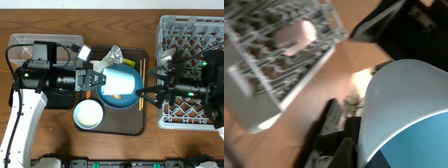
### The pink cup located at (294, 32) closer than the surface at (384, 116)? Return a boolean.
False

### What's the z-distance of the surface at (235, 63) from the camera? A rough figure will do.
349 mm.

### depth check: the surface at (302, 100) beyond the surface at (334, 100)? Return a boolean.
False

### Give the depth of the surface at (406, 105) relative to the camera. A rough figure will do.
71 mm.

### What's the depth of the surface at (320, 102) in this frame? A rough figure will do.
665 mm.

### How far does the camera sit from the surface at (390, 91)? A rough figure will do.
92 mm.

